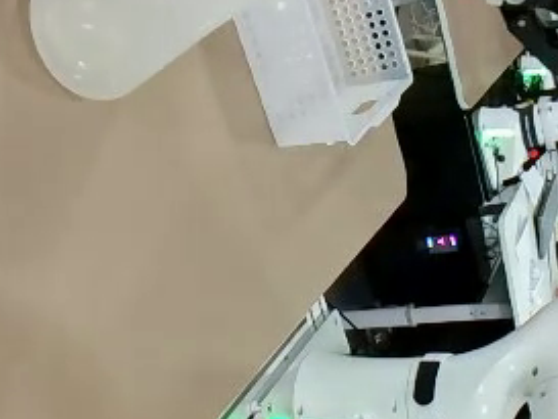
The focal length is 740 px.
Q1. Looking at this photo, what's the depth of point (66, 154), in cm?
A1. 44.2

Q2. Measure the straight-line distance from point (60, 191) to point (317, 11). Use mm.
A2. 438

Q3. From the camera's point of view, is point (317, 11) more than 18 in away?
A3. Yep

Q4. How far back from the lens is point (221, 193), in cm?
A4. 58.5

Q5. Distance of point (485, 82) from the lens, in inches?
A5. 76.1

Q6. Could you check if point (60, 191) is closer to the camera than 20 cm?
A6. Nope

